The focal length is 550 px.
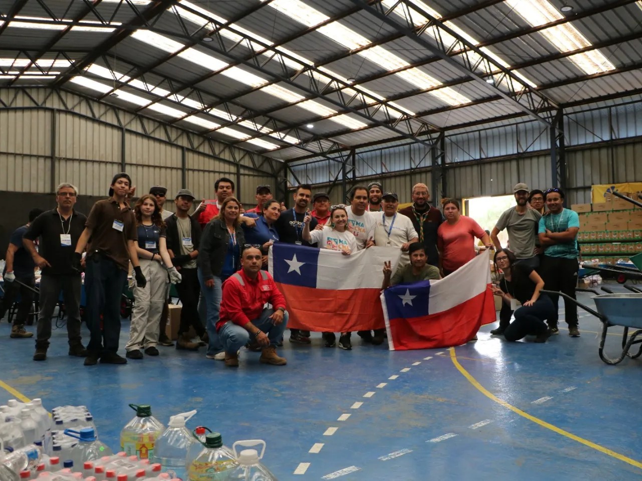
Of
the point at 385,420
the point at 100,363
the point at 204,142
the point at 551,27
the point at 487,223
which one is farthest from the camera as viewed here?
the point at 204,142

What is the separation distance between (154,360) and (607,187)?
60.2ft

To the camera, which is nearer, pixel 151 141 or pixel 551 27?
pixel 551 27

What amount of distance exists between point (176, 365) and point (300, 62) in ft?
47.1

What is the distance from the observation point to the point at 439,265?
23.3 feet

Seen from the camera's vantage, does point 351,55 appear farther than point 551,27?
Yes

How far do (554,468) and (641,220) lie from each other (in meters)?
17.0

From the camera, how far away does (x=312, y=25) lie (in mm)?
15638

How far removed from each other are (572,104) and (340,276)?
51.5 ft

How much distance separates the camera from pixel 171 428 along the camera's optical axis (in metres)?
2.05

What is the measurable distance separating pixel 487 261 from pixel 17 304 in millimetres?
7933

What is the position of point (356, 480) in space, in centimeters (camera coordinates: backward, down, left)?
(-259, 113, -17)

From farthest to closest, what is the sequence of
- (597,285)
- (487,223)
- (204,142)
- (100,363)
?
1. (204,142)
2. (487,223)
3. (597,285)
4. (100,363)

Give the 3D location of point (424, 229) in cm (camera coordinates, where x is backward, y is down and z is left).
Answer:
(-695, -13, -131)

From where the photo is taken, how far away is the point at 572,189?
20.9 m

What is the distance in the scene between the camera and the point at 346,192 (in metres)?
27.1

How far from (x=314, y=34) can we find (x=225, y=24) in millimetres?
2614

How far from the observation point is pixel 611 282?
18.3m

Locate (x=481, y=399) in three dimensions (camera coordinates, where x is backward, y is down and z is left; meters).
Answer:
(-4.04, 1.17, -1.18)

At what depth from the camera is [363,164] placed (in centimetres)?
2738

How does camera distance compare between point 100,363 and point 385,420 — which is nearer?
point 385,420

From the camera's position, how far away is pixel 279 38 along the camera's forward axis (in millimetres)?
16817

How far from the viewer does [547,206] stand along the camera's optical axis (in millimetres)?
6832
